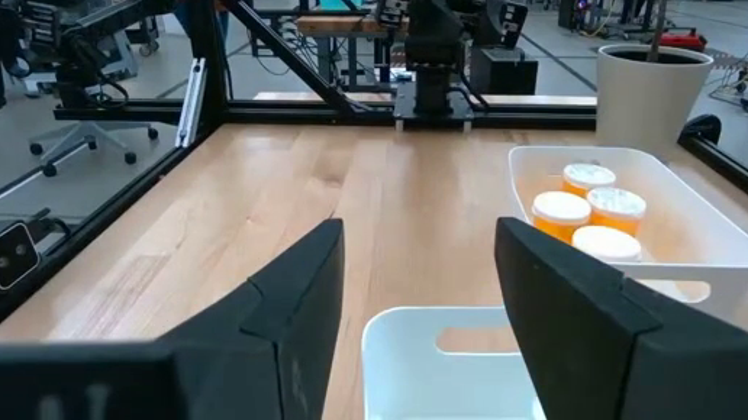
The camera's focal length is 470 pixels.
> Is the white bin at 677,229 within a radius of 100 centimetres around the gripper fingertips? True or false?
True
> If the gripper moves 51 centimetres in the direction it points, is it still short of the white cap at 561,207, or not? True or false?
False
> need to line the fingers up with the white cap at 561,207, which way, left or right?
Right
